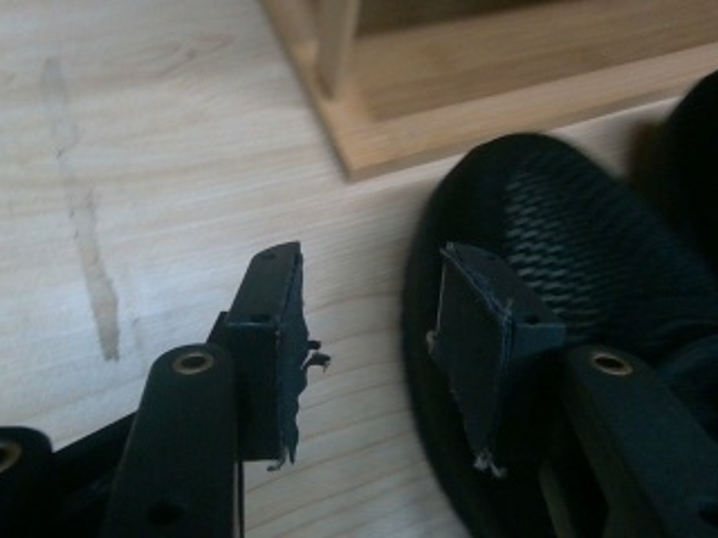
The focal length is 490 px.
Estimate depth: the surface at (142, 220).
18.3 centimeters
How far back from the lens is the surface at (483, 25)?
26.0 centimeters
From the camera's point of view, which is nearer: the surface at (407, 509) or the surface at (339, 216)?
the surface at (407, 509)
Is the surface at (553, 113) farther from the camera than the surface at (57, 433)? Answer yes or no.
yes
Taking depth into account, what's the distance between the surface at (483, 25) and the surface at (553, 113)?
6.5 centimeters
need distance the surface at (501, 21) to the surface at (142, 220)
21.2 centimeters
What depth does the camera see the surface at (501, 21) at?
26.5 centimeters
